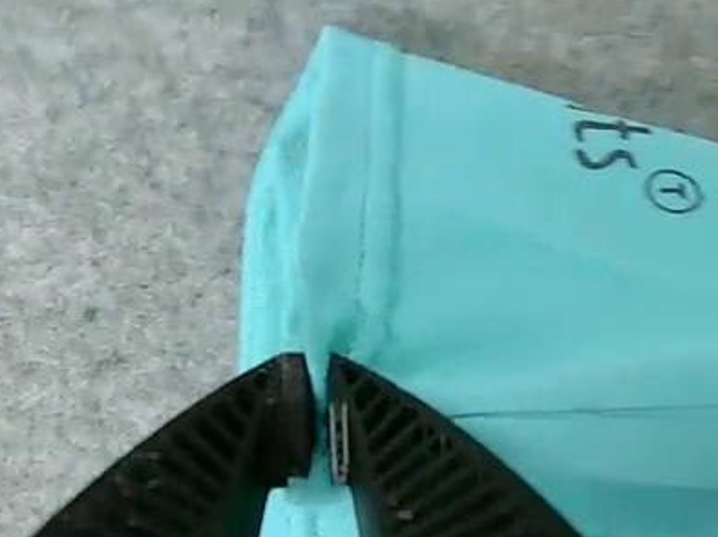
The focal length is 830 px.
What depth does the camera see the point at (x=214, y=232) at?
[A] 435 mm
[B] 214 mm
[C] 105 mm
B

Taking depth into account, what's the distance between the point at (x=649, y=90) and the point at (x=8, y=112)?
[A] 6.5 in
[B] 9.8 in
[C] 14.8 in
A

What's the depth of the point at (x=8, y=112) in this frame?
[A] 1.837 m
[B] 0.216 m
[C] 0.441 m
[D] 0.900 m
B

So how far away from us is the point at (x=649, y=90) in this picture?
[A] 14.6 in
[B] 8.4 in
B

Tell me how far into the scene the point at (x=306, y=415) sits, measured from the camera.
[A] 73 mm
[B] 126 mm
B

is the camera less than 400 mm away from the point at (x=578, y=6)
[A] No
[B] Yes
B

